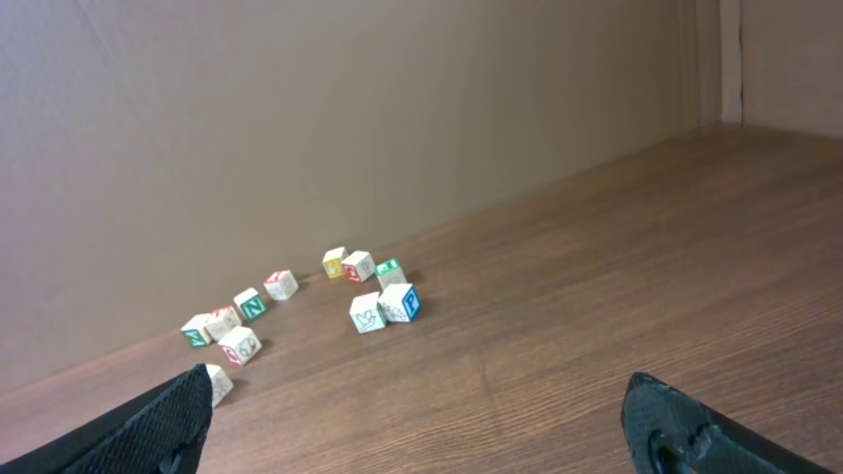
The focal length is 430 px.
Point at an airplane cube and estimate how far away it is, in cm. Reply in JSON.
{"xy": [399, 302], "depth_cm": 43.8}
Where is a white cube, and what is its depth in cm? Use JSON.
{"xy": [366, 316], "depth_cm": 44.8}
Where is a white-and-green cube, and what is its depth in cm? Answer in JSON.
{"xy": [387, 270], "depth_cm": 50.3}
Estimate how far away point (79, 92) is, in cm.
50.9
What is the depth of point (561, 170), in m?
0.639
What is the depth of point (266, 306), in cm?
59.4
